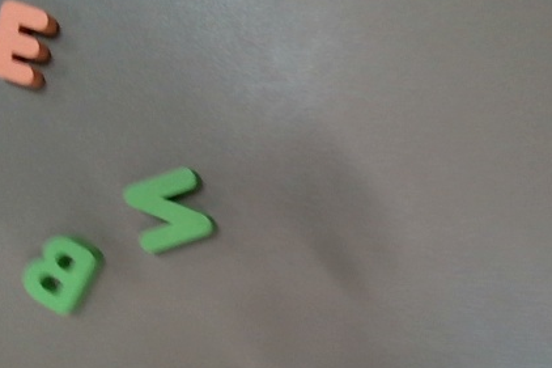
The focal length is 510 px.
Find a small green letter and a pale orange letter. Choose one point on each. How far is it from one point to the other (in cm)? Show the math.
Small green letter: at (58, 280), depth ≈ 22.6 cm
Pale orange letter: at (15, 46), depth ≈ 21.1 cm
Difference in the image plane ≈ 10.0 cm
Depth difference = 22.6 - 21.1 = 1.5 cm
Distance = √(difference in the image plane² + depth difference²) = √(10.0² + 1.5²) = 10.1 cm
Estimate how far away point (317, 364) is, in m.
0.229
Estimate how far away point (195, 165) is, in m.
0.221
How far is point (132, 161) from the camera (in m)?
0.222
